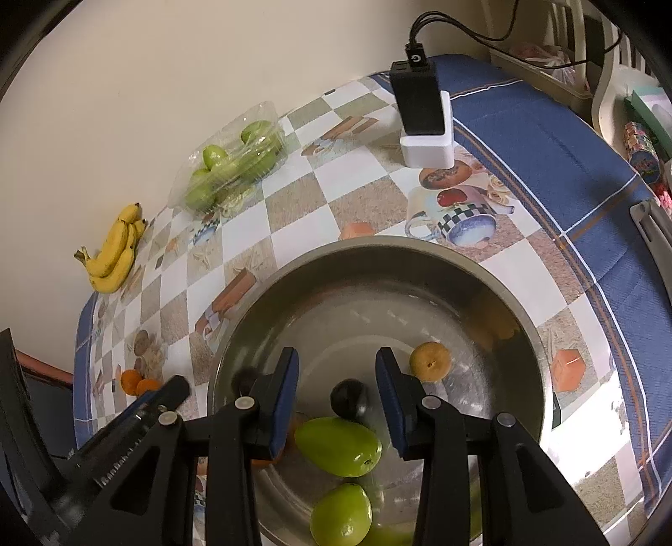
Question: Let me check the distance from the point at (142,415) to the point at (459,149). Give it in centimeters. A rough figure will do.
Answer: 32

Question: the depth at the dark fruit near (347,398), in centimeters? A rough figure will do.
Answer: 15

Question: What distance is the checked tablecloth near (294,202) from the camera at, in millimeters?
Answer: 262

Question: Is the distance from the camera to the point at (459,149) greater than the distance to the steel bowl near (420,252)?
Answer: yep

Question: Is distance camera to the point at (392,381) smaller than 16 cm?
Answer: yep

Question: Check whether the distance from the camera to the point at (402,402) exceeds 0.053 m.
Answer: yep

